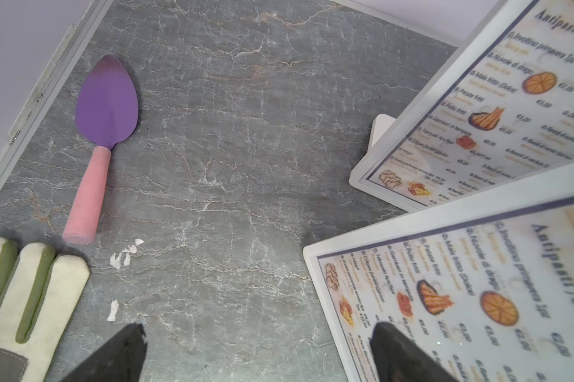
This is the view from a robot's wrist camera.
> Quick one: is the pink handle leftward of the tool tip? Yes or no?
yes
> Must the end effector translate rightward to align with the SPECIAL MENU sheet at (x=479, y=287)? Yes or no?
yes
> Is the SPECIAL MENU sheet at (x=479, y=287) still farther away than 0.6 inches along the line the tool tip is pointing? Yes or no?
yes
> What about the purple trowel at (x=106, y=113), within 20 inches of the jaw tips? Yes or no?
yes
> Can you tell how far the pink handle is from the camera (inches)?
9.1 inches
